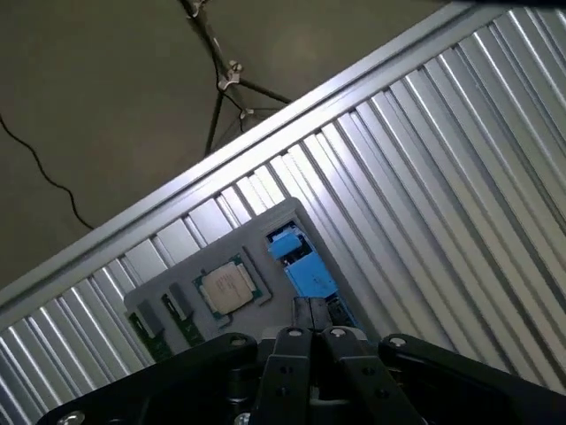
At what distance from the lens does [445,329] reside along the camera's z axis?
353mm

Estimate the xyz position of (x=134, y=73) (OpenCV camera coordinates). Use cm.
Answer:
(-50.9, -49.3, 118.8)

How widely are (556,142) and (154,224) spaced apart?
1.364 ft

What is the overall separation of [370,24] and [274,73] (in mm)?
369

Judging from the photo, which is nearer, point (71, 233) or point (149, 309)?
point (149, 309)

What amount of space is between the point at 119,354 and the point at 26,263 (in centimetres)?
112.8

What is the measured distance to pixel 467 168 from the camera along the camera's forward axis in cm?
34.8

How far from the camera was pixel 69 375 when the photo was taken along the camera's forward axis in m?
0.366

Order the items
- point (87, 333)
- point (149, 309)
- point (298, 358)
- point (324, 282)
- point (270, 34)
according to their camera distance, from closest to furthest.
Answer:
point (298, 358) → point (324, 282) → point (149, 309) → point (87, 333) → point (270, 34)

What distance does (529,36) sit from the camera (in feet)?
1.135

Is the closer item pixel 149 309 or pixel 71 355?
pixel 149 309

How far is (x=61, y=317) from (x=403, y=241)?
0.365 m

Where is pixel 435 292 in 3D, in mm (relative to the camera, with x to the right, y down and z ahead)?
(156, 78, 352)

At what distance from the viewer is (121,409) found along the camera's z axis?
0.247ft

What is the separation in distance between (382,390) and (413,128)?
0.321m

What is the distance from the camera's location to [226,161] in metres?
0.355

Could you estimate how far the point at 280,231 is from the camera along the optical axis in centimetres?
31.8

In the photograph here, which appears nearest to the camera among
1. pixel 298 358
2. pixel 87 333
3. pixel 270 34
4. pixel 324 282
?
pixel 298 358

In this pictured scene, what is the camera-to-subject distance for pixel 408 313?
0.354m

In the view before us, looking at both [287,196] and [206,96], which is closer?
[287,196]

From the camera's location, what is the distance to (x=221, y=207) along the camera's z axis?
35.5 cm

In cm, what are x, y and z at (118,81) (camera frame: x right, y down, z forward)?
(-56.5, -46.3, 119.1)

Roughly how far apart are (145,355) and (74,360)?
0.077 metres
